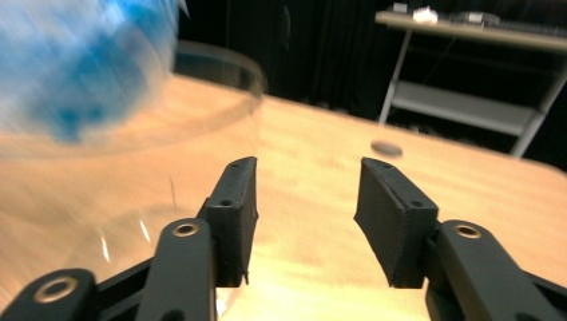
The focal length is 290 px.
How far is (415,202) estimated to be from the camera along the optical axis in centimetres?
7.4

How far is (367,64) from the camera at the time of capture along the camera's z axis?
6.298 feet

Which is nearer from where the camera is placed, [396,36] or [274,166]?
[274,166]

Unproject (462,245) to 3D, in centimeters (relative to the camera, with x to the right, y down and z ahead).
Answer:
(3.8, 1.8, 6.1)

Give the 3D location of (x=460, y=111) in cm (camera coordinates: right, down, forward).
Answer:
(98.3, -27.4, 158.8)

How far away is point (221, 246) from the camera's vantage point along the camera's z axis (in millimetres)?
73

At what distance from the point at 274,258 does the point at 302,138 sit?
0.23 metres

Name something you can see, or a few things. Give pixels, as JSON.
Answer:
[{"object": "blurred bag", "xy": [74, 60]}]

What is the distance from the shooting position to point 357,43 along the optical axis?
1.91 meters

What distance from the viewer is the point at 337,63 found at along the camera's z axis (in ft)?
6.71

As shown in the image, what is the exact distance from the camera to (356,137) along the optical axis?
18.32 inches

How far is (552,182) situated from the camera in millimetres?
402

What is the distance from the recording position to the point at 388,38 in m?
1.78

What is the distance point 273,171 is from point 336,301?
178 mm

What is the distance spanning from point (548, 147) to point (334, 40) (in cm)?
142.3

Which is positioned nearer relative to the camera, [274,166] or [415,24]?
[274,166]

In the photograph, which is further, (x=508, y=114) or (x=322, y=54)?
(x=322, y=54)

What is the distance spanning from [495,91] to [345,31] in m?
0.96
